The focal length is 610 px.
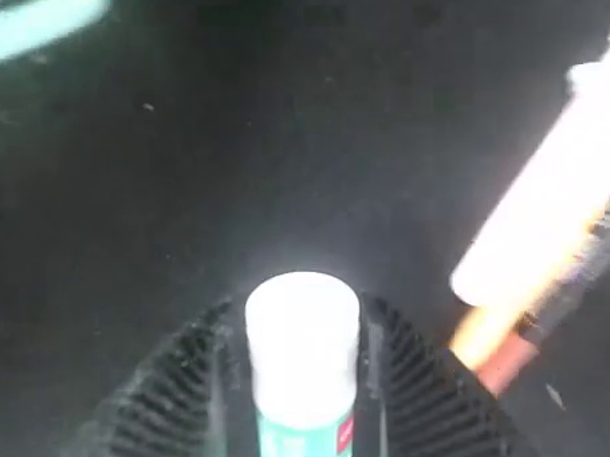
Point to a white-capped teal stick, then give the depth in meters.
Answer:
[305, 454], 0.131 meters

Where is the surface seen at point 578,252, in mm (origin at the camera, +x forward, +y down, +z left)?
(178, 7, -82)

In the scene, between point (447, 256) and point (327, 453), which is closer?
point (327, 453)

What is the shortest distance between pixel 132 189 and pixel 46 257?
0.033 m

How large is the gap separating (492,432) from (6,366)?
0.154 metres

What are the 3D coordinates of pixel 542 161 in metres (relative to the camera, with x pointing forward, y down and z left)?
(0.170, -0.019, -0.067)

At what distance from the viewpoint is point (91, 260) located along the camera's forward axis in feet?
0.586

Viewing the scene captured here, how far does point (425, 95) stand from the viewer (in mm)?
164

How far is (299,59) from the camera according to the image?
160 millimetres

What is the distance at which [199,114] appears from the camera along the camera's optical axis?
0.542ft

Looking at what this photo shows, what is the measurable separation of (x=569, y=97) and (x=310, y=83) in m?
0.071

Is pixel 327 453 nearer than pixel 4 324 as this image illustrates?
Yes

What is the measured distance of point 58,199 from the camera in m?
0.173

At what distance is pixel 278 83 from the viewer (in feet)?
0.533

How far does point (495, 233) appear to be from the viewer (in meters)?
0.177

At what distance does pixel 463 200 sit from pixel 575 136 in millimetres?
35

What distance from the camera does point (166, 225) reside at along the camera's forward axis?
0.575 ft
